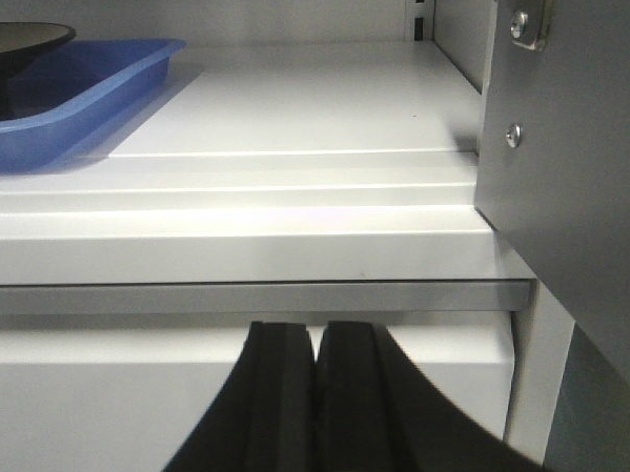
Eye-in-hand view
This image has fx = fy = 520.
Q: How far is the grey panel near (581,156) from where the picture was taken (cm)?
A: 16.1 cm
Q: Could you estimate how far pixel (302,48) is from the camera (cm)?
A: 60.1 cm
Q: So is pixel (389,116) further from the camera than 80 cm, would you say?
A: no
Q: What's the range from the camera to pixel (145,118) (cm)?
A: 37.4 cm
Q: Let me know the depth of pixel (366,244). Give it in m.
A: 0.227 m
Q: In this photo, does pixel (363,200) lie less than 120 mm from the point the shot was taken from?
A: no
